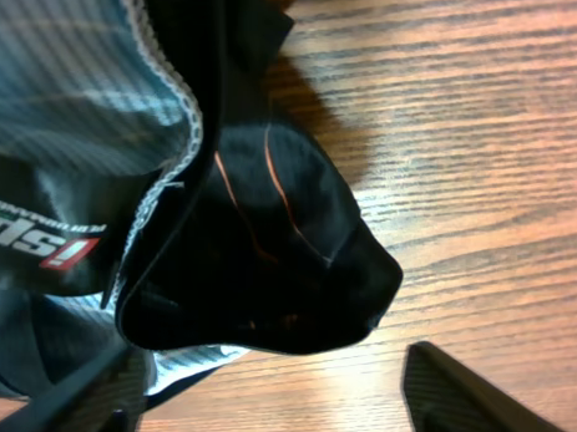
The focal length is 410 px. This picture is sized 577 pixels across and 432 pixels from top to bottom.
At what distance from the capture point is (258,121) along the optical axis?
88 mm

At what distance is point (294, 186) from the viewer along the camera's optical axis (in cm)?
9.7

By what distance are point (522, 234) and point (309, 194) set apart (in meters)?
0.075

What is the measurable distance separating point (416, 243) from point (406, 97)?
0.050 m

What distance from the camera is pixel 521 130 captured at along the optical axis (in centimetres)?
10.4

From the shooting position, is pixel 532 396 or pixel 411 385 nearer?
pixel 411 385

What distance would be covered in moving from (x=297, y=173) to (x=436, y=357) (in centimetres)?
4.9

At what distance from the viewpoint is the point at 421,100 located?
3.83 inches

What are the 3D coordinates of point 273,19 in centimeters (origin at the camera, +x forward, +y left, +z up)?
(8.2, 0.3, 4.0)

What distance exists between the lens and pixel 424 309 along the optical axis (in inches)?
5.97

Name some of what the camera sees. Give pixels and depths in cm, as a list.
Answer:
- shirt (253, 253): 10.7 cm

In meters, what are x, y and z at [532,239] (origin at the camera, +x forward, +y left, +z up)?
(0.130, -0.077, -0.007)

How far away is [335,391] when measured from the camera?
0.628 ft

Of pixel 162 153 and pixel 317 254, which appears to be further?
pixel 317 254

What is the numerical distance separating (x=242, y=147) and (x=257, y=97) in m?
0.012

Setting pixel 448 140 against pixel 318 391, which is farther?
pixel 318 391

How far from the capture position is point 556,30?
0.289 ft

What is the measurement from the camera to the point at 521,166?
0.364ft
